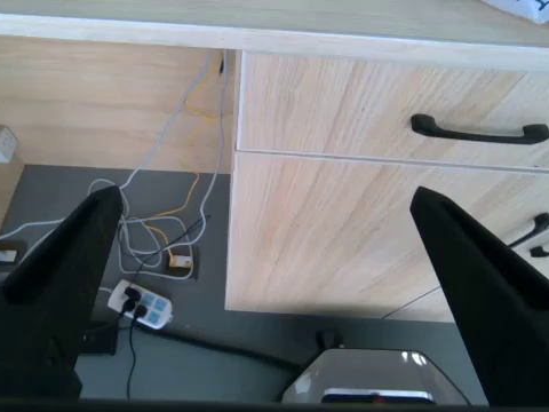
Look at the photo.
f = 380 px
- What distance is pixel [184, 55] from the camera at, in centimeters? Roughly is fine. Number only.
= 82
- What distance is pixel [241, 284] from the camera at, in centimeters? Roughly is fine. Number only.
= 79
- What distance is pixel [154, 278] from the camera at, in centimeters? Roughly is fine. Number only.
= 103
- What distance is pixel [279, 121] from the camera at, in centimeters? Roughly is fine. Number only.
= 36
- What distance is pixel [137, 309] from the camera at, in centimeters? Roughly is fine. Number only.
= 98
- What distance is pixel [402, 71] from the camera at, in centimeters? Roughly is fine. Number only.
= 31
